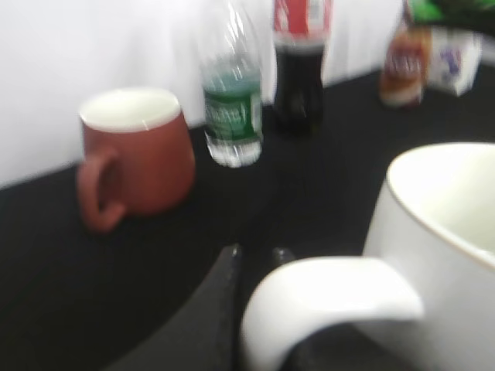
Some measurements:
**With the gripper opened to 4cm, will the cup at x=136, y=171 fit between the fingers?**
no

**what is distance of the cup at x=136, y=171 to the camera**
27.7cm, roughly.

